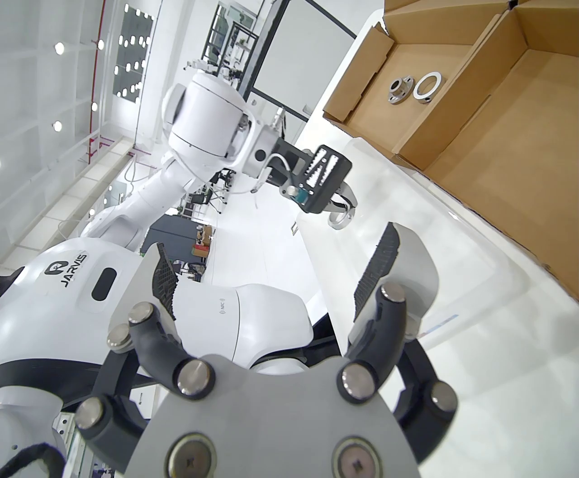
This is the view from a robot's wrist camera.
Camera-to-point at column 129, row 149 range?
The camera is 5.69 m from the point at column 129, row 149.
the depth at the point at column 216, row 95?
Looks like 0.25 m.
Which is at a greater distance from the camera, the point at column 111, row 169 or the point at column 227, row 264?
The point at column 111, row 169, I'd say.
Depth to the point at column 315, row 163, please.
Roughly 0.22 m.
